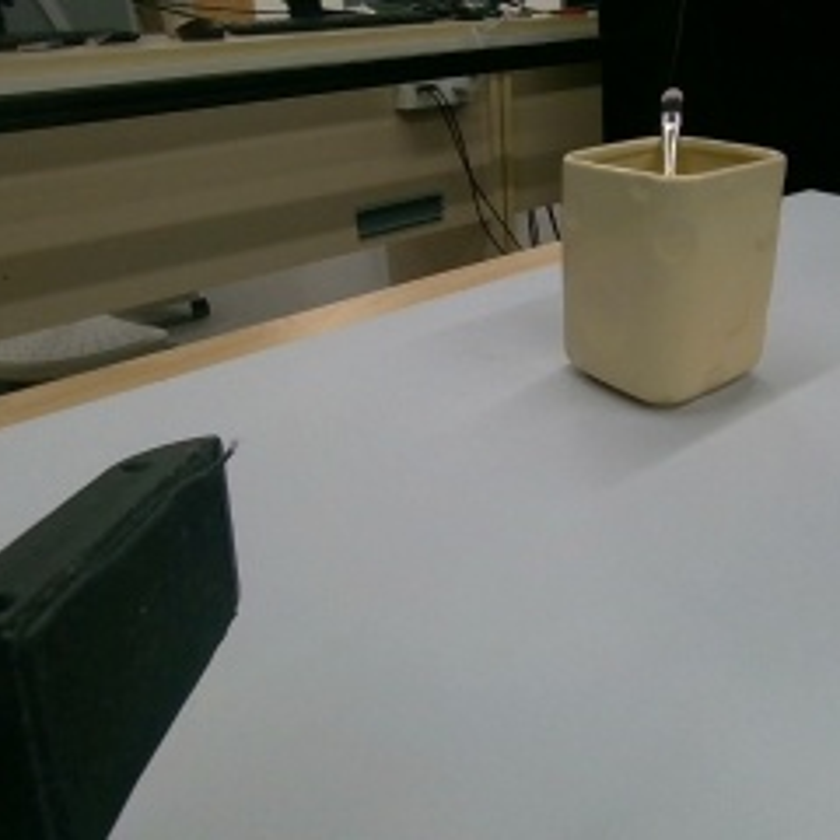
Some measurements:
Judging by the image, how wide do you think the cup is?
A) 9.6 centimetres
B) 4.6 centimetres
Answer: A
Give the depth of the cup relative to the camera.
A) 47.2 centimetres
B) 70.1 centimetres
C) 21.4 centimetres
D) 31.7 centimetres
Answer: D
